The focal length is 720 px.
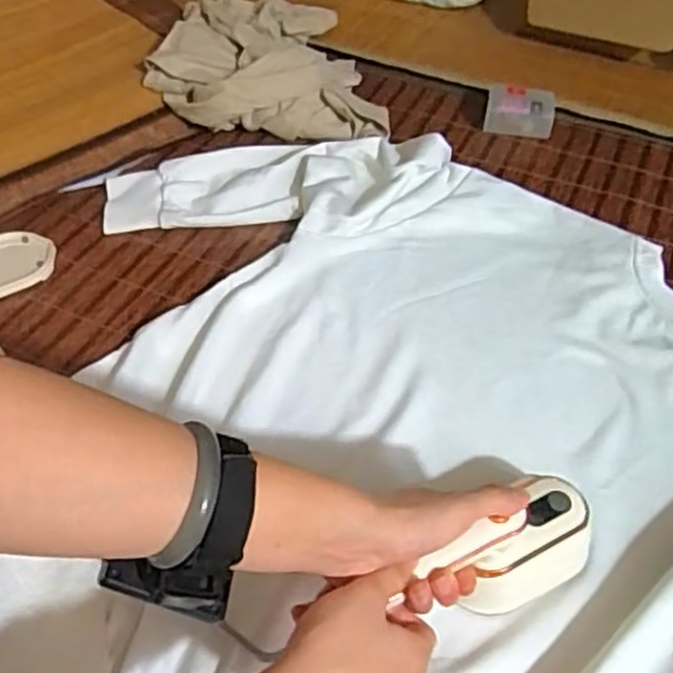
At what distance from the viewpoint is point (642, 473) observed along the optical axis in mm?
587

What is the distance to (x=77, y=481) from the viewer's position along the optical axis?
0.298 m

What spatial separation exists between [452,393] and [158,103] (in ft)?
1.747

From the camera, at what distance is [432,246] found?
0.768 meters

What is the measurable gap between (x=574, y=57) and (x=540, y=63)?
47 millimetres

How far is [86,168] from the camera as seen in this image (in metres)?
0.837

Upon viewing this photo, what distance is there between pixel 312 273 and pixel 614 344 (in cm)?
29.6

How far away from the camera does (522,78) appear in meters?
0.962

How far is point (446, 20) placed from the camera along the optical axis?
3.503ft

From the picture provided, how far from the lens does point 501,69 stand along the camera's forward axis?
0.975 metres

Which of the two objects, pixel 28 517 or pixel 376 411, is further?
pixel 376 411

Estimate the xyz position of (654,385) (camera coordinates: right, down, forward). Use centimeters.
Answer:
(27.8, 4.2, 64.2)

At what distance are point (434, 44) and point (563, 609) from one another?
31.28 inches

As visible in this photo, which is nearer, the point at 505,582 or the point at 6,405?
the point at 6,405

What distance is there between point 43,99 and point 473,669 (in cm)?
78.7

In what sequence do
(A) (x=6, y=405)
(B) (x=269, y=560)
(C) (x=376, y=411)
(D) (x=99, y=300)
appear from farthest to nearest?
(D) (x=99, y=300) > (C) (x=376, y=411) > (B) (x=269, y=560) > (A) (x=6, y=405)

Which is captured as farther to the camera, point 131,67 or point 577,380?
point 131,67

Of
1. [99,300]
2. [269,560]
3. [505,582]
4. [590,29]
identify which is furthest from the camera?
[590,29]

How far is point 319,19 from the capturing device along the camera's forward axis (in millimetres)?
1005

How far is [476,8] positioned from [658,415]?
2.372 ft

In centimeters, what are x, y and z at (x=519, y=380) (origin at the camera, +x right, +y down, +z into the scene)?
(16.3, 3.9, 65.2)

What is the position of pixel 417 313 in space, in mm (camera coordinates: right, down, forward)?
(78, -24, 702)

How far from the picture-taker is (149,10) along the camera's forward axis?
3.296 ft
